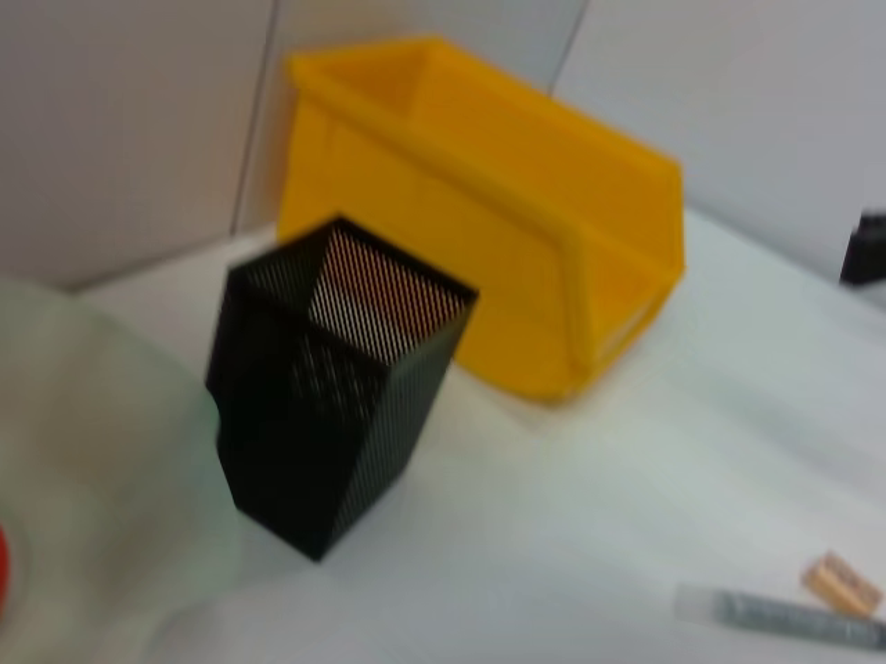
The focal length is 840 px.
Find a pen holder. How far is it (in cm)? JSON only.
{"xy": [332, 401], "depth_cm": 30.2}
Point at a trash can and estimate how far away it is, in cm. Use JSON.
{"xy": [485, 209], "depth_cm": 42.2}
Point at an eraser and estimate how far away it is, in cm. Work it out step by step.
Location: (842, 584)
Edges: (829, 605), (856, 572)
Apparent size = √((856 - 829)² + (605 - 572)²) = 43 px
Actual size ≈ 2.2 cm
Distance from the camera = focal length × actual size / apparent size = 840 × 2.2 / 43 = 43.0 cm
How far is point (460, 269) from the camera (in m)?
0.447
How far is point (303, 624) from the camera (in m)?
0.320
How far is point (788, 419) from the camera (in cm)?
53.6
